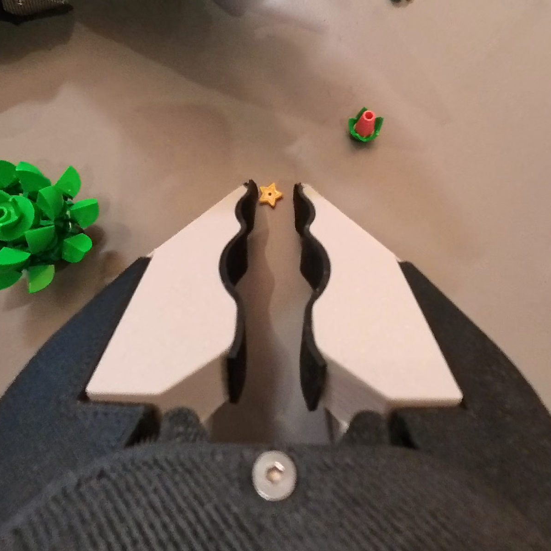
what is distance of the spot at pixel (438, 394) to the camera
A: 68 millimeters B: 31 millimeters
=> A
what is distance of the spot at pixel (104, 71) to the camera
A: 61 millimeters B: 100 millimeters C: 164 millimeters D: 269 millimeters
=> C
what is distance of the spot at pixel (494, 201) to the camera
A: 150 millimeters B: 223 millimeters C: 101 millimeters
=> A
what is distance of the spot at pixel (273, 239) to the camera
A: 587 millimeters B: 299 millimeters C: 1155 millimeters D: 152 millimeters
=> D
